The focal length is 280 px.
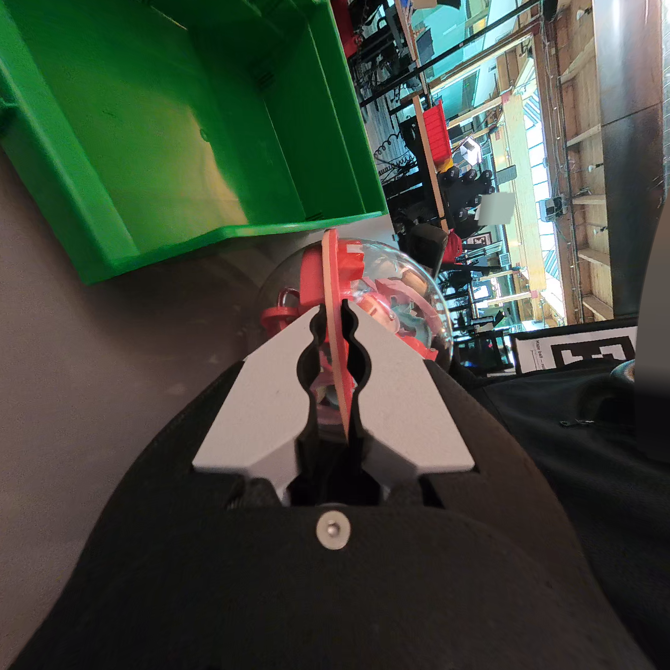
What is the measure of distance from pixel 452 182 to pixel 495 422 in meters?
2.03

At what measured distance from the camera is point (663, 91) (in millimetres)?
2566

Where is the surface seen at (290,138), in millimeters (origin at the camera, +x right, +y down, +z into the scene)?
(-53, -237, 338)

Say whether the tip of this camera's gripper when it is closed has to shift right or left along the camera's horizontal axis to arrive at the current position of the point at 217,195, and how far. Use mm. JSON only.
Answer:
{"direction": "left", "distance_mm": 101}

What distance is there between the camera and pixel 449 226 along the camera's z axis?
5.864ft

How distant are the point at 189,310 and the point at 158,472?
6.22 inches

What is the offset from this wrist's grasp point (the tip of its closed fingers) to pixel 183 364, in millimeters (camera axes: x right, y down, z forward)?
(-101, 35, 36)

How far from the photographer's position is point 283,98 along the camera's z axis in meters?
0.32

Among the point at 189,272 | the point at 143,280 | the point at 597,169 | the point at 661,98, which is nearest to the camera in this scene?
the point at 143,280

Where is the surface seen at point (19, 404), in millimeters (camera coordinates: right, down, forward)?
(-134, 30, 120)

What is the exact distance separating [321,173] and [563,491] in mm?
415

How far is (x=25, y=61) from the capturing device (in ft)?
0.34

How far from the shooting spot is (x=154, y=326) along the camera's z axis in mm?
175

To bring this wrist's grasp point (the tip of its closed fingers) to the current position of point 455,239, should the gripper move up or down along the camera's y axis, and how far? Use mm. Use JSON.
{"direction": "up", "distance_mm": 699}

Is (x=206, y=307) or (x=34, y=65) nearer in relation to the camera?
(x=34, y=65)

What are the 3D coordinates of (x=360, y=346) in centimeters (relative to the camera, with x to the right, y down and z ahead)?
(0.9, 0.4, 10.1)

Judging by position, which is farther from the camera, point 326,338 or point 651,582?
point 651,582

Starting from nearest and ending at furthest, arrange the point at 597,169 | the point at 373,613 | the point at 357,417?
the point at 373,613 < the point at 357,417 < the point at 597,169

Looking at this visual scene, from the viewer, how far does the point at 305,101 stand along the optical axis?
12.54 inches

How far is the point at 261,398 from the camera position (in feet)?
0.26

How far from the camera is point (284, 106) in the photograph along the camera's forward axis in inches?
12.90

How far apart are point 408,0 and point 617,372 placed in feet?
13.19

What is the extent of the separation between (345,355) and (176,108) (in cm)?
24.0

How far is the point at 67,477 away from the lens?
128 mm

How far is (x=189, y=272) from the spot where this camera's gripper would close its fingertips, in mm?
122

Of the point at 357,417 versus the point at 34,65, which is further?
the point at 34,65

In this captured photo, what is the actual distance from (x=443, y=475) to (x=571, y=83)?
7.47 meters
